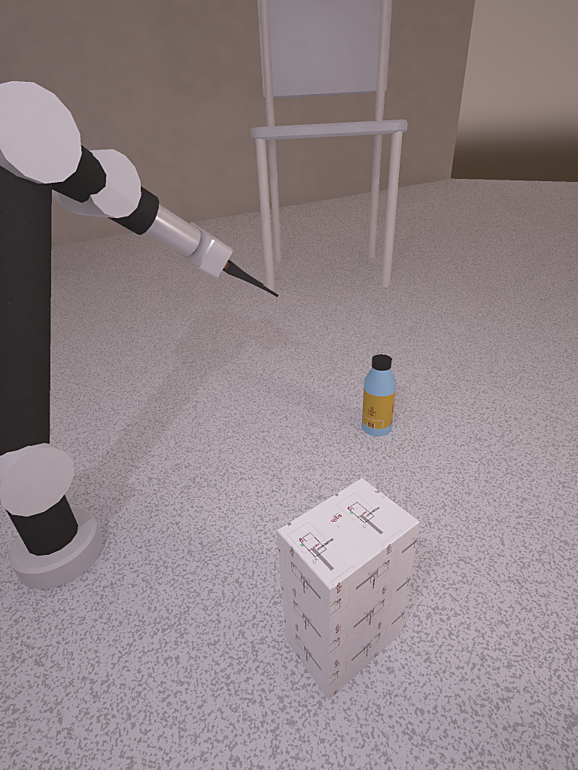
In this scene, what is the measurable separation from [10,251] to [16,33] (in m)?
2.244

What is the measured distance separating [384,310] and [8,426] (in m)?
0.976

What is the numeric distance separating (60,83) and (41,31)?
0.191m

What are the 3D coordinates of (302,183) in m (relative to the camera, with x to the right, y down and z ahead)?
(0.100, -1.530, 3.145)

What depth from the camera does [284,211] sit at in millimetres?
2896

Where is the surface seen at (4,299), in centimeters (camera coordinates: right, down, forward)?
(-25.1, -7.5, 36.6)

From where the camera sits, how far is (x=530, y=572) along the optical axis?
458mm

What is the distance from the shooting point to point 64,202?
49.7 cm

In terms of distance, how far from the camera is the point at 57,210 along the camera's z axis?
7.028 feet

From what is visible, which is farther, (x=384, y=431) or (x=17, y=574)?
(x=384, y=431)

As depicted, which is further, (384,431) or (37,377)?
(384,431)

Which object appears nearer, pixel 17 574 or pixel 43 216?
pixel 43 216

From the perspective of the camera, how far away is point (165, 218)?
54.5 centimetres

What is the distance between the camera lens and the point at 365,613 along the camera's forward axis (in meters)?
0.334

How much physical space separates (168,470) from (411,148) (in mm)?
4195

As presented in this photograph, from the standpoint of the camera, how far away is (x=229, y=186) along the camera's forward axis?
275.1 cm

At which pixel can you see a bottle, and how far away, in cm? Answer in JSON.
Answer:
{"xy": [378, 397], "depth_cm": 64.0}

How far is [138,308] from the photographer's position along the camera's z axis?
1.271 meters
